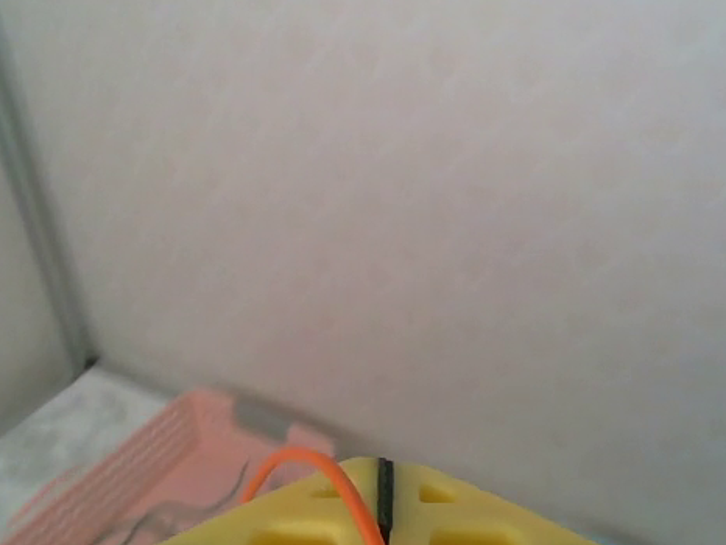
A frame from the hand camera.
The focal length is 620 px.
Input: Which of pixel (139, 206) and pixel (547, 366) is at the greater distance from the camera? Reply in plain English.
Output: Pixel (139, 206) sits farther back.
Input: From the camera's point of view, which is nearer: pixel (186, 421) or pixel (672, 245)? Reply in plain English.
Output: Pixel (672, 245) is closer to the camera.
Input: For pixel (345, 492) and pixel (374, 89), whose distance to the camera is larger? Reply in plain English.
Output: Pixel (374, 89) is further.
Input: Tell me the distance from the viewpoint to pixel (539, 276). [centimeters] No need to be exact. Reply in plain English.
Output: 51 cm or so.
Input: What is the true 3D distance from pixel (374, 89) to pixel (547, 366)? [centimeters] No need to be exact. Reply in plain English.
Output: Looks like 29 cm.
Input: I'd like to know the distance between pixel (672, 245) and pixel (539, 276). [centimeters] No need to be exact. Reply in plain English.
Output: 11 cm or so.
